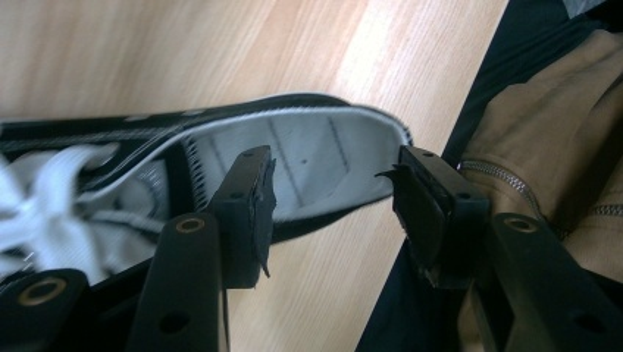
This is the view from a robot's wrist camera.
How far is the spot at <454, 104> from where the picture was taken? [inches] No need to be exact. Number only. 8
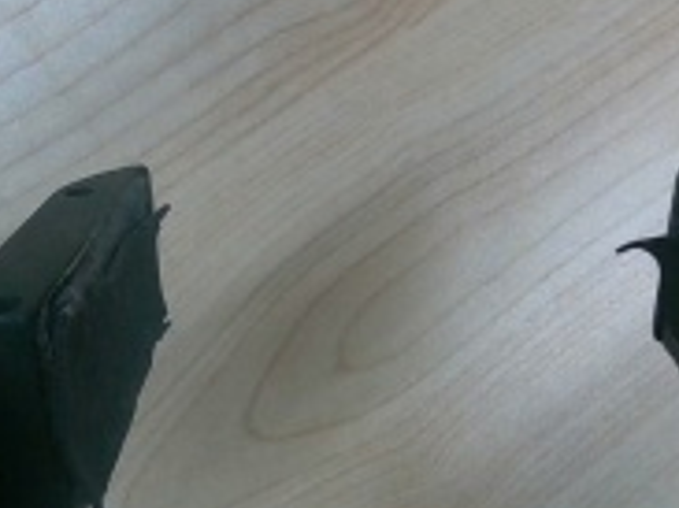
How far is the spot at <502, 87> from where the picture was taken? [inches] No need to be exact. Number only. 6
